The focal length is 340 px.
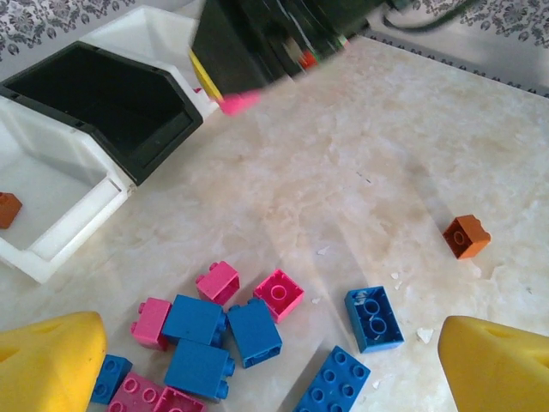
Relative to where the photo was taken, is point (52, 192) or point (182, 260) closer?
point (182, 260)

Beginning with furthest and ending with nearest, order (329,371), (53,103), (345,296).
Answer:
(53,103) → (345,296) → (329,371)

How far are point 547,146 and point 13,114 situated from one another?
0.64 m

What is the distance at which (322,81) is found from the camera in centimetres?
51.7

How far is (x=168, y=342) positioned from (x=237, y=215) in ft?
0.47

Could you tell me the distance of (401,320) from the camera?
0.30 m

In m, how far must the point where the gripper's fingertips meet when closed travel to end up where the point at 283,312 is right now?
0.19

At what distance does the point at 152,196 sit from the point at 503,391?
352 millimetres

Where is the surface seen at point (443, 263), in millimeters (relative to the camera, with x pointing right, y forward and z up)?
(173, 332, -55)

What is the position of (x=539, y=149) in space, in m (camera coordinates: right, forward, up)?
(0.356, 0.438, 0.077)

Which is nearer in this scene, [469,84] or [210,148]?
[210,148]

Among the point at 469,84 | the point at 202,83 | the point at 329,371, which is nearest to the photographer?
the point at 202,83

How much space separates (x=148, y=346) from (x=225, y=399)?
0.239ft

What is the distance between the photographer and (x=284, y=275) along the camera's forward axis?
295mm

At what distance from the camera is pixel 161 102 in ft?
1.33

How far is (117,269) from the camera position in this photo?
1.042 ft

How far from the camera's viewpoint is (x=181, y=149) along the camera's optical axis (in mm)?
416

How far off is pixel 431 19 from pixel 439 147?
308 mm

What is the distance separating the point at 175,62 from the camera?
510 millimetres

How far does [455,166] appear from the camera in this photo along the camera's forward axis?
16.35 inches

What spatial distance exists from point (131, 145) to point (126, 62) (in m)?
0.10

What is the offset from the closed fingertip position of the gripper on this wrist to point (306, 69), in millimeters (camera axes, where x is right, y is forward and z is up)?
(19, 85, 108)

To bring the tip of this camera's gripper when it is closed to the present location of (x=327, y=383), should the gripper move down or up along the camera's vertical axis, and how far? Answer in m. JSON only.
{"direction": "down", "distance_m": 0.093}

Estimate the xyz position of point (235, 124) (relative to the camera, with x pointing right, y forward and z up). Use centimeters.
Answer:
(-4.4, 44.7, 11.1)

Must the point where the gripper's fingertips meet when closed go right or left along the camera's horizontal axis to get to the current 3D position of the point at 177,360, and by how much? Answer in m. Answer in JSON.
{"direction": "left", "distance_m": 0.066}

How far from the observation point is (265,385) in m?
0.26

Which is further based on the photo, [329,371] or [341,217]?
[341,217]
